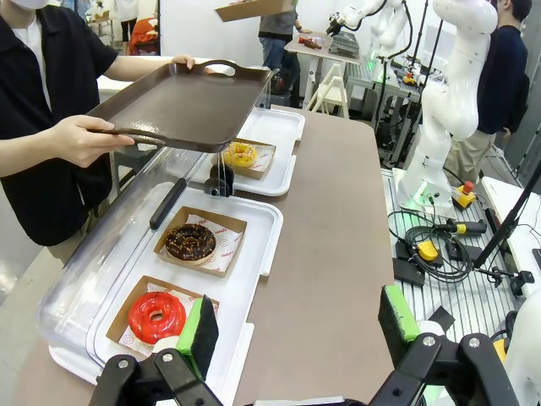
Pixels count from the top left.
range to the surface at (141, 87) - 577 millimeters
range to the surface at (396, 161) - 2441 millimeters
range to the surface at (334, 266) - 582 millimeters
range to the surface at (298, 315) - 496 millimeters
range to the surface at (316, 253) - 603 millimeters
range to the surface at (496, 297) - 717 millimeters
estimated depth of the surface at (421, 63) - 2366 millimeters
